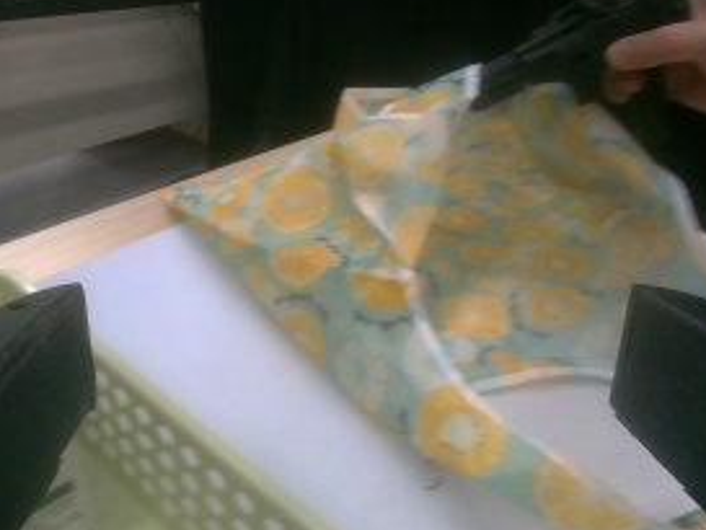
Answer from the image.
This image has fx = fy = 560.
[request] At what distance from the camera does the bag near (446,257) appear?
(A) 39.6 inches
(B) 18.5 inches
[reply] (B) 18.5 inches
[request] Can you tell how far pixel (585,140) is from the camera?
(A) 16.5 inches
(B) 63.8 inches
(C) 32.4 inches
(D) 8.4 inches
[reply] (A) 16.5 inches
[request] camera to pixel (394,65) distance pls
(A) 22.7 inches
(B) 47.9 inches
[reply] (B) 47.9 inches
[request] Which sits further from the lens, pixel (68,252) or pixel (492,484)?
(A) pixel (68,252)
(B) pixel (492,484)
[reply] (A) pixel (68,252)
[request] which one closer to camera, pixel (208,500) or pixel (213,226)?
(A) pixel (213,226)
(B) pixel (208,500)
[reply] (B) pixel (208,500)
